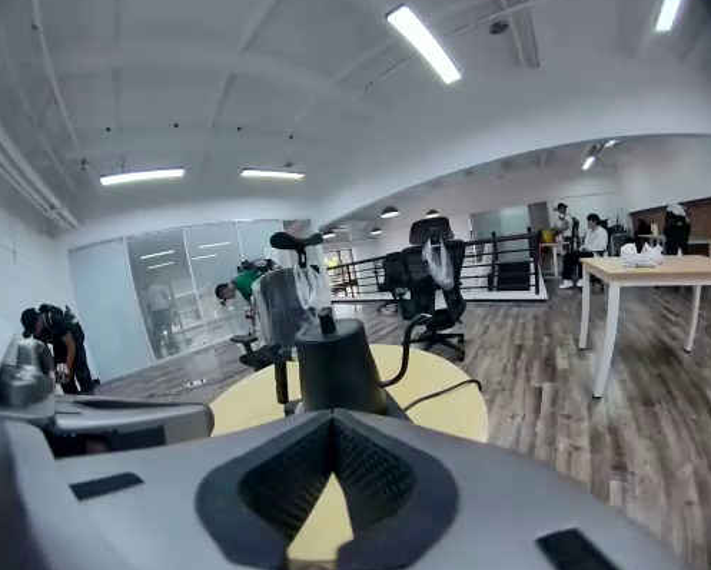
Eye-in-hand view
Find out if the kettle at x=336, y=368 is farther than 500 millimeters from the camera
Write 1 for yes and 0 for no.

0

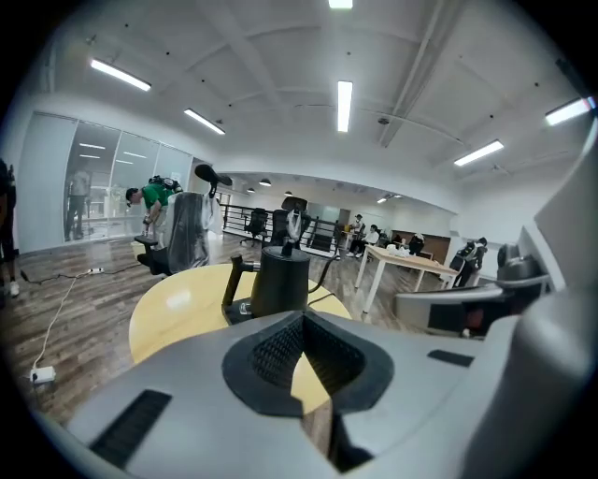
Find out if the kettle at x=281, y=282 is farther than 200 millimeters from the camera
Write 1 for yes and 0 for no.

1

